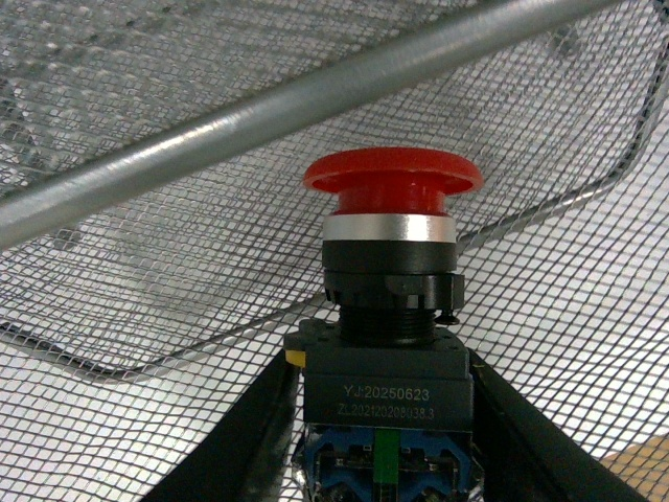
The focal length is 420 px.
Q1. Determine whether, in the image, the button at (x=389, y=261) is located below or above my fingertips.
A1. In the image, the button at (x=389, y=261) is above the fingertips.

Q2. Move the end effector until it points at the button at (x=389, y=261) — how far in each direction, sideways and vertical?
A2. To face the button at (x=389, y=261) head-on, the hand should translate 0.1 cm to the right and 2.9 cm up.

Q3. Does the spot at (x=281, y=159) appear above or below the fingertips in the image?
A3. The spot at (x=281, y=159) appears above the fingertips in the image.

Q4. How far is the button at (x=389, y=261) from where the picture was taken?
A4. The button at (x=389, y=261) is at a depth of 7.8 cm.

